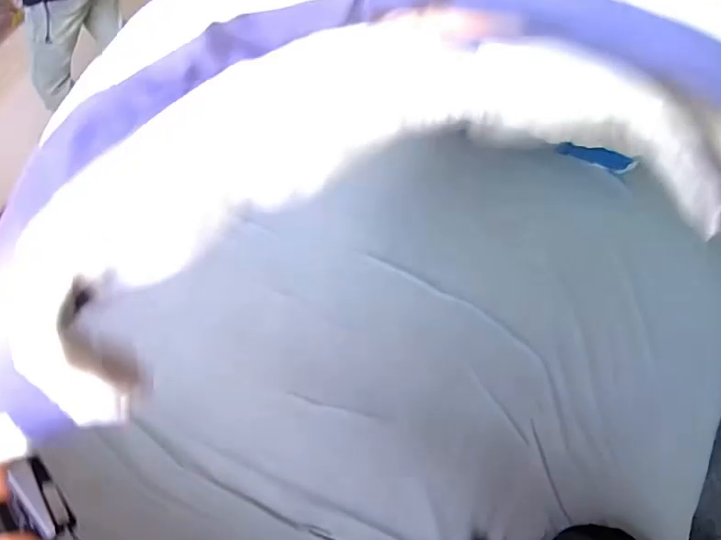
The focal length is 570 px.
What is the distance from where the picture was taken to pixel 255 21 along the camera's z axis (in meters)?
0.383

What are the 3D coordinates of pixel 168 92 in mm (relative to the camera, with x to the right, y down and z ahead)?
(-150, -150, 426)

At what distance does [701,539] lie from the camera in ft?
3.774

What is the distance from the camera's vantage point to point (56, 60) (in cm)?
161.9

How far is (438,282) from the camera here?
3.629ft

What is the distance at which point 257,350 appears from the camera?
1112mm

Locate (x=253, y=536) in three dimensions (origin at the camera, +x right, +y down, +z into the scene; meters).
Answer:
(-0.191, 0.462, 0.905)

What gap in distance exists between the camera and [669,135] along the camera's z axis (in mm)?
297

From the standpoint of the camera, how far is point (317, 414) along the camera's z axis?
3.411 ft

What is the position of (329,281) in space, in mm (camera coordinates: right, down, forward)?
(-61, 22, 1142)

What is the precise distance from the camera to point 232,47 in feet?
1.379

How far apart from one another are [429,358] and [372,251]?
0.249 meters

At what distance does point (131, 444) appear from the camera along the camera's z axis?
105.9 centimetres
